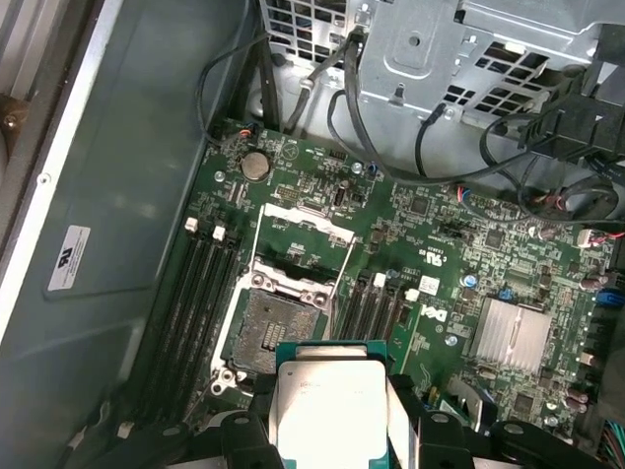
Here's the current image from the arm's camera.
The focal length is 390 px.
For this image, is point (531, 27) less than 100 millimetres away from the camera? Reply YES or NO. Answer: NO
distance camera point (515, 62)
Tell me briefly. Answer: 229 millimetres.
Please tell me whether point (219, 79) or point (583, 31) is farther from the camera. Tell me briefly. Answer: The more distant is point (219, 79).
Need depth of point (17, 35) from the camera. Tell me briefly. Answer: Looks like 328 millimetres.
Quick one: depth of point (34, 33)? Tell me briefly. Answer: Roughly 327 millimetres from the viewpoint.
